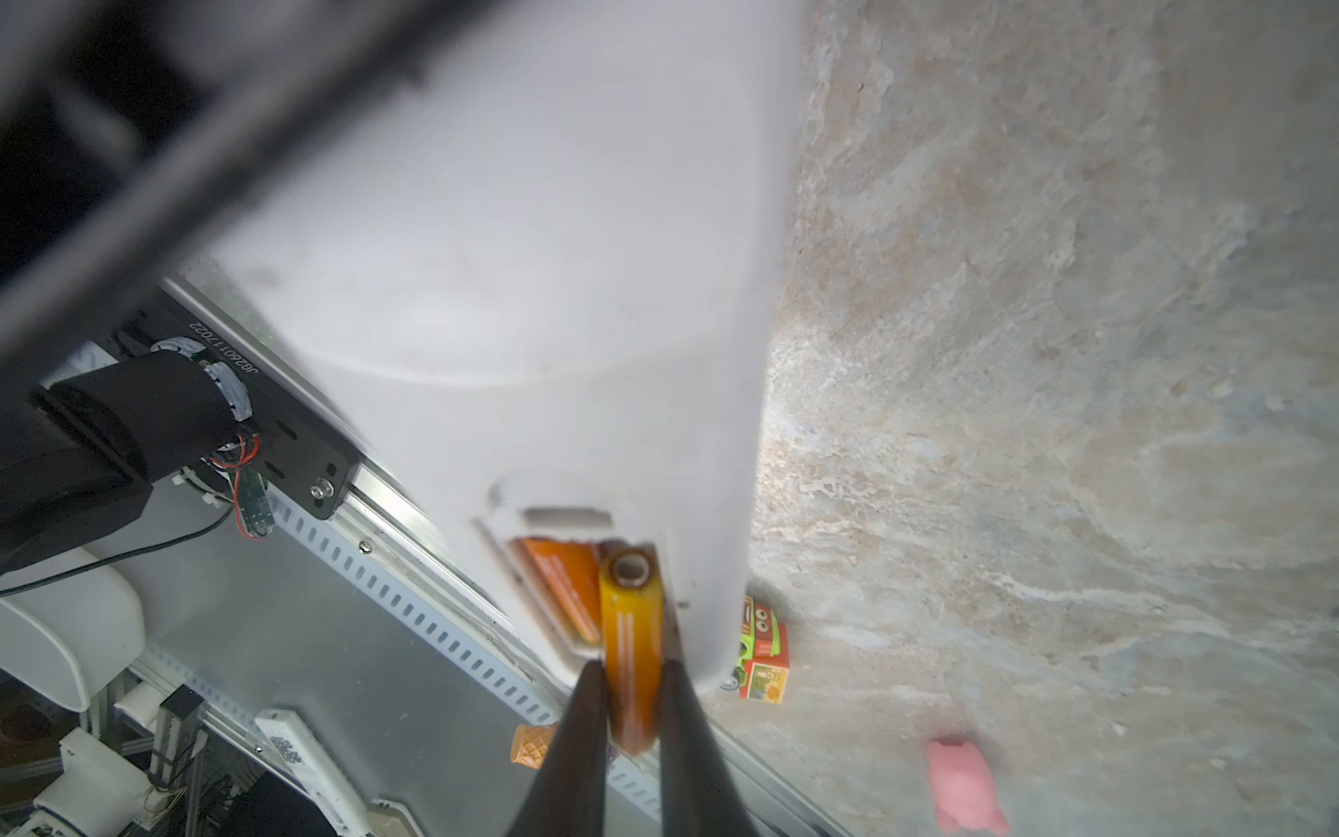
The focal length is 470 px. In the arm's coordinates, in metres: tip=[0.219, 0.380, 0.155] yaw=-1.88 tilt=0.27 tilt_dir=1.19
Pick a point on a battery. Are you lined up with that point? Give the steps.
Battery: pixel (644, 614)
Going straight down, the gripper lands at: (710, 399)
Error right in the picture ≈ 0.006 m (measured in the arm's xy plane; from this camera angle, the point appears left of the landing spot)
Error up in the picture ≈ 0.028 m (measured in the arm's xy plane; from this camera angle, the point appears below the landing spot)
Picture right, in the arm's axes = (cos(yaw), sin(yaw)) = (cos(-1.88), sin(-1.88)) = (-0.304, -0.953)
Picture up, in the arm's axes = (-sin(yaw), cos(yaw)) = (0.953, -0.304)
Move = error right × picture right + error up × picture up = 0.006 × (-0.304, -0.953) + 0.028 × (0.953, -0.304) = (0.025, -0.014) m
Goal = tip + move = (0.219, 0.380) + (0.025, -0.014) = (0.244, 0.366) m
Distance to move = √(0.025² + (-0.014)²) = 0.029 m
Lined up (within 0.02 m)? 0.029 ≥ 0.02, so no
